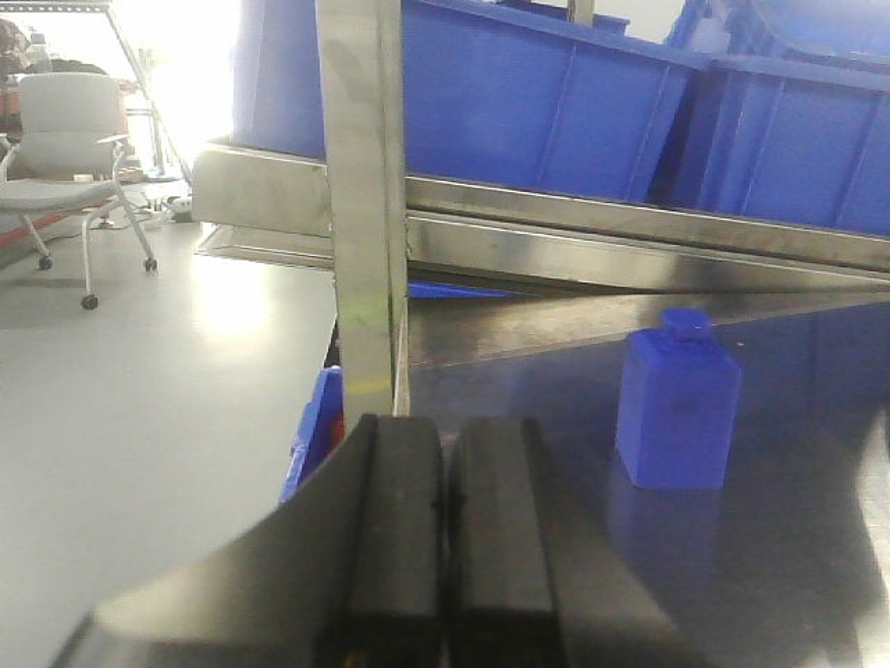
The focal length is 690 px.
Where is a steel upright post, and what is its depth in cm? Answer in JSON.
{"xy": [365, 209], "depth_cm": 56.7}
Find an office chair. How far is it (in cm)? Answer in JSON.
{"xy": [70, 132], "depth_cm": 270.9}
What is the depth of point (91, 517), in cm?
144.4
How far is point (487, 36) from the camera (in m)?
0.642
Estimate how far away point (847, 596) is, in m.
0.277
